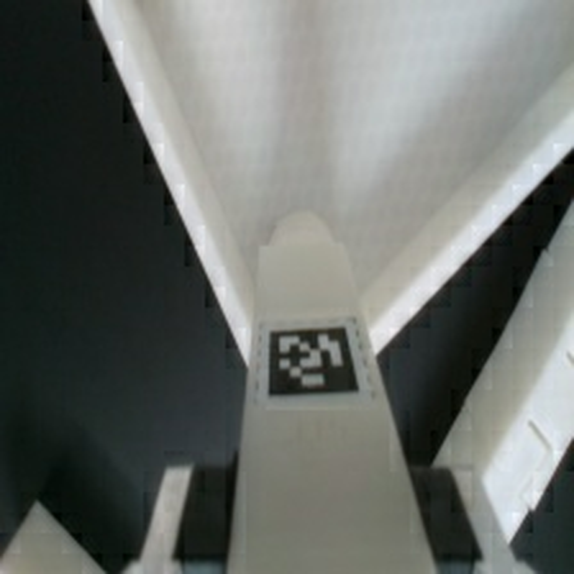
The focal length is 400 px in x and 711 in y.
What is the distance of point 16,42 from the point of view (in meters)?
0.173

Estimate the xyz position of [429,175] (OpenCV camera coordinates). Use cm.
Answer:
(5.9, -2.6, 17.2)

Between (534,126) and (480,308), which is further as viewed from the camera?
(480,308)

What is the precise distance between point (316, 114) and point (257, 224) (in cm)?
3.7

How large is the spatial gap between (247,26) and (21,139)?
4.13 inches

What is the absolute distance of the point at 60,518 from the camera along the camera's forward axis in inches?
8.31

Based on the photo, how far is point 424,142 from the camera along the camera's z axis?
0.170 metres

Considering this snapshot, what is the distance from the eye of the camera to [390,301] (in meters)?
0.157

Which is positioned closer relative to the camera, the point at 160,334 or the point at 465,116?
the point at 465,116

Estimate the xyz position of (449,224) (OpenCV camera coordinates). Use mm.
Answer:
(63, -13, 160)

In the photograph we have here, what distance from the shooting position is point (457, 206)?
0.164 m

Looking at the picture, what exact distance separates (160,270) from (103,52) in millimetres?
57

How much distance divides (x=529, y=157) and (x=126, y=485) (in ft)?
0.648

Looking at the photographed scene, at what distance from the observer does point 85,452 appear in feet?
0.669

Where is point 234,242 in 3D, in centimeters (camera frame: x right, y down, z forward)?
(-2.5, -1.0, 18.1)

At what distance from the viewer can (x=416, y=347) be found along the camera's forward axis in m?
0.186

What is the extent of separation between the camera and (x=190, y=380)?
0.639 ft

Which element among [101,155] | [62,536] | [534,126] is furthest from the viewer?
[62,536]

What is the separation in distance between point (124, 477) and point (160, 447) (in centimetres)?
2.2

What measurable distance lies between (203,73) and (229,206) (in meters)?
0.033

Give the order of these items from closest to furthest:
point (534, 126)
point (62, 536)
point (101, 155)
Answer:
1. point (534, 126)
2. point (101, 155)
3. point (62, 536)

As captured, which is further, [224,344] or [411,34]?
[224,344]

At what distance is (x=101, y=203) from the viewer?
0.599 feet
